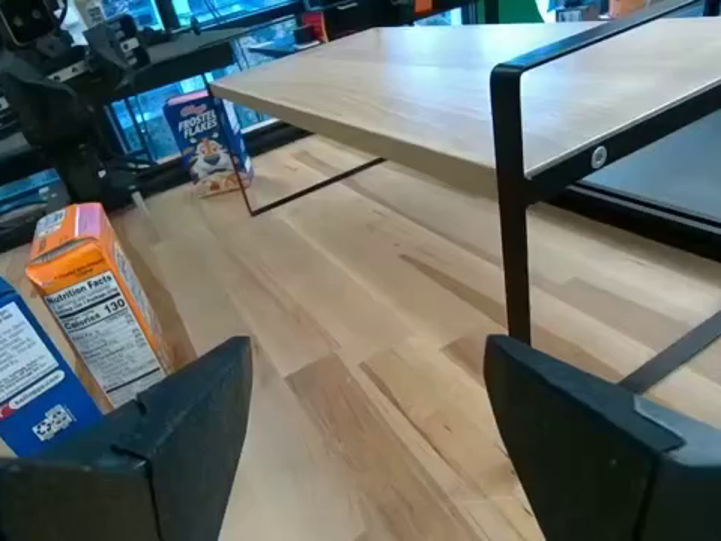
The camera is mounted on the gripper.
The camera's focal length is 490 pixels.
Looking through the camera, the spot at pixel (610, 32) is about 15.5 centimeters away.
Looking through the camera, the spot at pixel (149, 75) is about 98.5 centimeters away.
Looking through the camera, the spot at pixel (512, 495) is about 22.3 centimeters away.
Looking through the camera, the spot at pixel (235, 400) is about 9.0 centimeters away.
Looking through the camera, the spot at pixel (552, 427) is about 8.1 centimeters away.
Looking through the camera, the spot at pixel (655, 478) is about 6.0 centimeters away.
The camera sees the spot at pixel (304, 340) at a depth of 34.3 centimeters.
